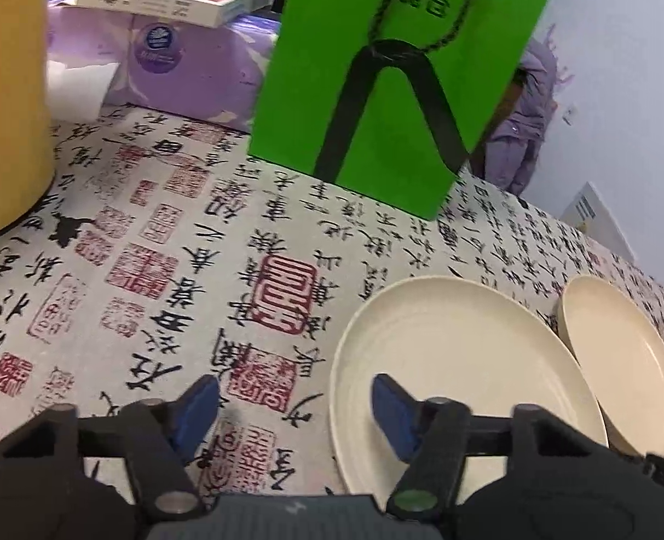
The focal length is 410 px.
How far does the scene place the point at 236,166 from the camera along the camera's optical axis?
0.321 meters

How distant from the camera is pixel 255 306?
234 millimetres

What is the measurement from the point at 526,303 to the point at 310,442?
9.32 inches

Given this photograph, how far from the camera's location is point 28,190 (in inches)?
8.28

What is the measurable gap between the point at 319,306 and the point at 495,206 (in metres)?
0.286

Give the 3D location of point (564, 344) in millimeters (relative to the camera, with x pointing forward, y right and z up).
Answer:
(290, 189, -58)

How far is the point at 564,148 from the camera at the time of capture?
1516 mm

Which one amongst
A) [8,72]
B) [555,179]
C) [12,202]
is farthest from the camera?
[555,179]

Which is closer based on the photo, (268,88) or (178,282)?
(178,282)

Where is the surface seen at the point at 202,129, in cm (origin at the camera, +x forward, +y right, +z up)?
(34.4, -11.5, 12.9)

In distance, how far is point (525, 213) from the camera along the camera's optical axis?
0.456m

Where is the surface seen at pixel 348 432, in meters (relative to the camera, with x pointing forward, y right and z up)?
(0.195, 0.009, -0.082)

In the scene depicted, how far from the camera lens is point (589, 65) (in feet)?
4.605

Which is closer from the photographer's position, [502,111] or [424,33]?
[424,33]

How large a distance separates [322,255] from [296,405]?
0.113 meters

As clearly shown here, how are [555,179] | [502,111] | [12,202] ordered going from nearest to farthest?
[12,202], [502,111], [555,179]

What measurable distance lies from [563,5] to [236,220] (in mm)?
2439

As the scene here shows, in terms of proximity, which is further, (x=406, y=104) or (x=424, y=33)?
(x=406, y=104)

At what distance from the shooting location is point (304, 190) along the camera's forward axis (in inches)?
12.91

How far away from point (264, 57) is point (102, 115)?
0.159 meters

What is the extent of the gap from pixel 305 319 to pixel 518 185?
101.3cm

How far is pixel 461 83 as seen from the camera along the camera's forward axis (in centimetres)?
27.7

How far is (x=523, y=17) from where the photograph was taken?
0.768ft
